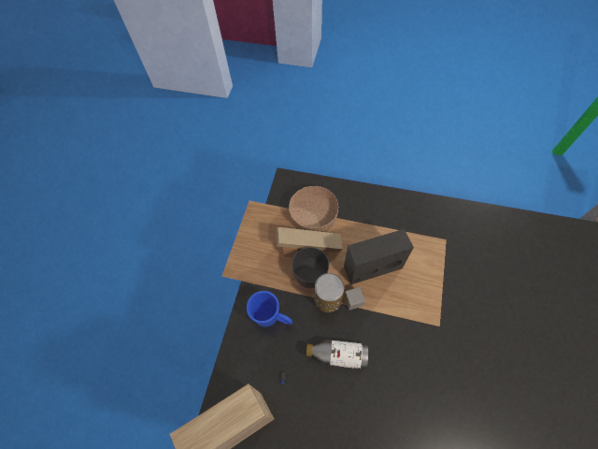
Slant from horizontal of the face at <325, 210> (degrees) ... 0°
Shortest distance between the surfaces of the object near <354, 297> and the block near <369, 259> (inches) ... 1.0 inches
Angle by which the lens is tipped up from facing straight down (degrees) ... 29°
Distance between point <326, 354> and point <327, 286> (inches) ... 6.5 inches
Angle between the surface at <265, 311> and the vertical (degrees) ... 90°
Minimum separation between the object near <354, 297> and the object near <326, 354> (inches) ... 3.6 inches
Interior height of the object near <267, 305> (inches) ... 2.7 inches
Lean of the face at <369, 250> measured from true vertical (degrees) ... 90°
